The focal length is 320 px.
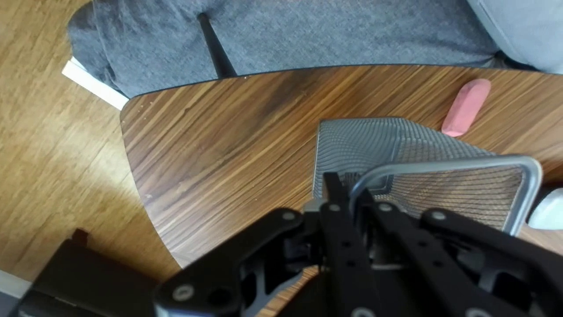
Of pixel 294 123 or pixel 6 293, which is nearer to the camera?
pixel 294 123

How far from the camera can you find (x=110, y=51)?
0.72 meters

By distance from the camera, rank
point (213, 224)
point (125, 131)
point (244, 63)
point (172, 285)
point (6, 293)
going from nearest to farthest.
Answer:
point (172, 285), point (125, 131), point (213, 224), point (244, 63), point (6, 293)

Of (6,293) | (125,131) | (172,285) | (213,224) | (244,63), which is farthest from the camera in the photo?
(6,293)

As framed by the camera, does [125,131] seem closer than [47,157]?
Yes

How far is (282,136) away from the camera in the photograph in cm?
29.5

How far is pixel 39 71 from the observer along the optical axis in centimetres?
114.6

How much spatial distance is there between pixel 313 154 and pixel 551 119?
0.25 metres

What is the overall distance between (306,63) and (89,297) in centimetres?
130.3

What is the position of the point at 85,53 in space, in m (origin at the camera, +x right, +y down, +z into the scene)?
(-0.471, -0.254, 0.769)

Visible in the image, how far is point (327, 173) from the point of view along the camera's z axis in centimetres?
16.6

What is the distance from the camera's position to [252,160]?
304 millimetres

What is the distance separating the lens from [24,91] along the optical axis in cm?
117.5

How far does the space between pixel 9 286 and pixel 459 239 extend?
210.0cm

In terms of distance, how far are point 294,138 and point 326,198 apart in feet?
0.51

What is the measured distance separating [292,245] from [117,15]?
769 millimetres

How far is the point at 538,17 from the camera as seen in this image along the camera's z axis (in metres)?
0.59

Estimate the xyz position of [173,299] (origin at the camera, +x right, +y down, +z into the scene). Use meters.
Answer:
(-0.028, 0.035, 0.082)

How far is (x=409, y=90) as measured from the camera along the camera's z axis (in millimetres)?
289

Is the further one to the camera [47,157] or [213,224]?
[47,157]

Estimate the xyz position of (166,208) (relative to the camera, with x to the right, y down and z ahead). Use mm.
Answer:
(-116, 47, 320)

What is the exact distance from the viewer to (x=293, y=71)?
0.861ft

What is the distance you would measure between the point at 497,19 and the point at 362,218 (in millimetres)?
720
